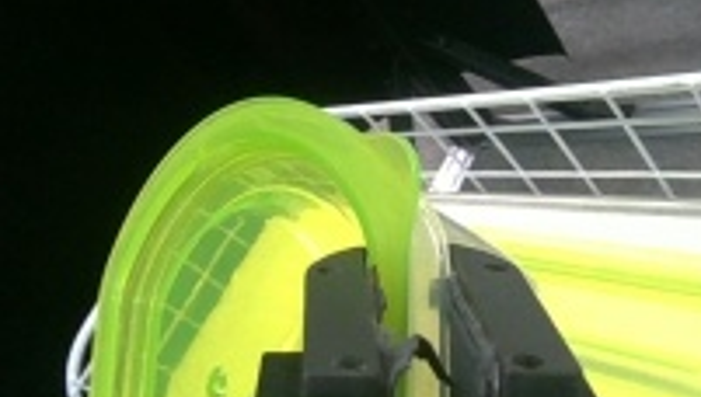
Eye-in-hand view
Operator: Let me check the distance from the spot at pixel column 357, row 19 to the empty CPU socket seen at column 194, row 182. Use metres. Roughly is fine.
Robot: This image doesn't seem to have an empty CPU socket in it.
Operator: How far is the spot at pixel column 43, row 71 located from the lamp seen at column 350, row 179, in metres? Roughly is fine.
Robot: I can't spot any lamp.
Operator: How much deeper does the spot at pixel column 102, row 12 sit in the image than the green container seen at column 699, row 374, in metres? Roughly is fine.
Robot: 1.1 m
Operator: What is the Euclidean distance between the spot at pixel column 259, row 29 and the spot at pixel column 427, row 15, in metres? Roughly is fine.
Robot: 0.3 m
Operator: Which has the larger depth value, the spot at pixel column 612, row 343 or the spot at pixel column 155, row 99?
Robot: the spot at pixel column 155, row 99
